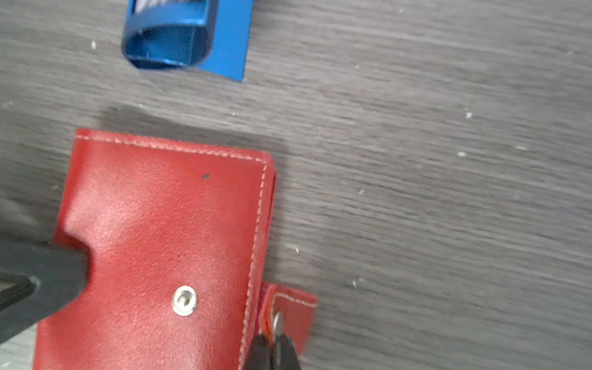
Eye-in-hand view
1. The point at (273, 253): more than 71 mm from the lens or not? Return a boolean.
true
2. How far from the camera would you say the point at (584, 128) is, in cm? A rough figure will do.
12 cm
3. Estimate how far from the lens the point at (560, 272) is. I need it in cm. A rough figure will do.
12 cm
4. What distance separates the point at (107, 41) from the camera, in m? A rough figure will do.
0.13 m
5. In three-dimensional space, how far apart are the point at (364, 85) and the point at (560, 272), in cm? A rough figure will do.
9 cm
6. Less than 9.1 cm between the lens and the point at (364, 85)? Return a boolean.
false
